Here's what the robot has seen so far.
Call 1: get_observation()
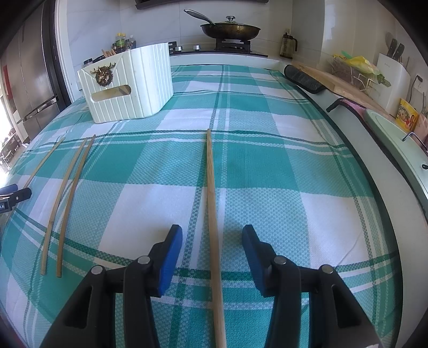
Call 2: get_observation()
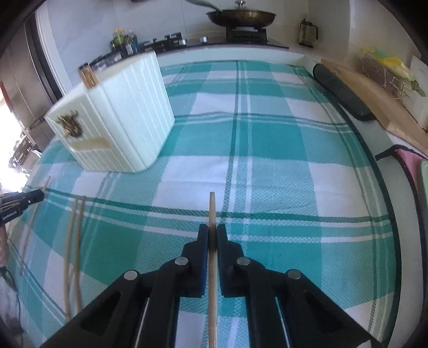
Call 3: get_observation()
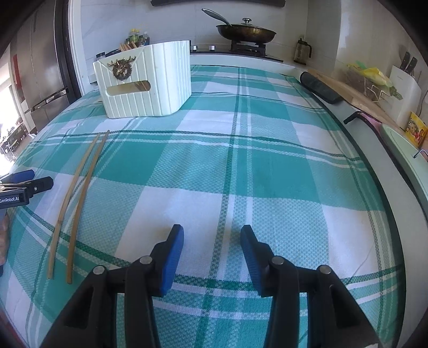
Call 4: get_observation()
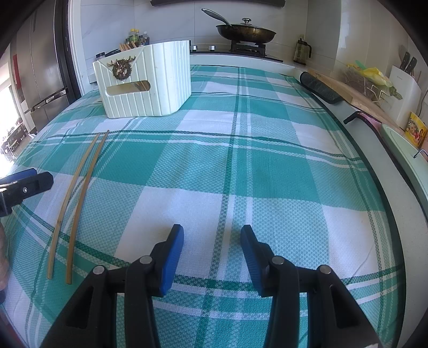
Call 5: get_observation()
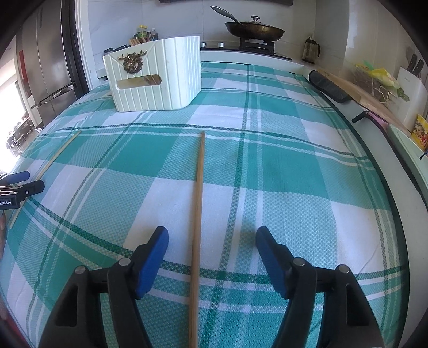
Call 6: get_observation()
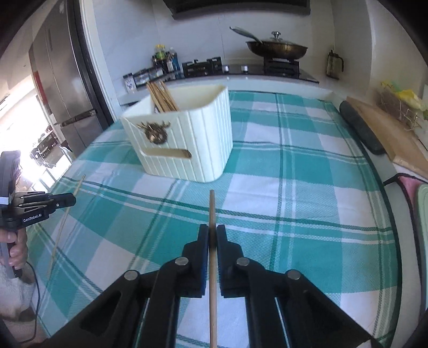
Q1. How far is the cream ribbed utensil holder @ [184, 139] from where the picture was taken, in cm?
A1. Approximately 20.8cm

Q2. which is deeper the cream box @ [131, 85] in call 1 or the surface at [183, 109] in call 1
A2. The surface at [183, 109] in call 1

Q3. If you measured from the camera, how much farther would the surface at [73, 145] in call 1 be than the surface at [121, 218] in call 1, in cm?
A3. Approximately 8.4cm

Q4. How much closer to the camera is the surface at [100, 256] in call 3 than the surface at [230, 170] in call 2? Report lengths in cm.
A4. 7.9cm

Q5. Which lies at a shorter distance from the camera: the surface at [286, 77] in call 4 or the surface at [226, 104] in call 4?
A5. The surface at [226, 104] in call 4

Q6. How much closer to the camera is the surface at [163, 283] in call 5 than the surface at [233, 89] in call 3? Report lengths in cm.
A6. 24.2cm

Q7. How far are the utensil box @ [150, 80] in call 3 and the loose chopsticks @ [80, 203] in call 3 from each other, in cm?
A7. Approximately 19.3cm

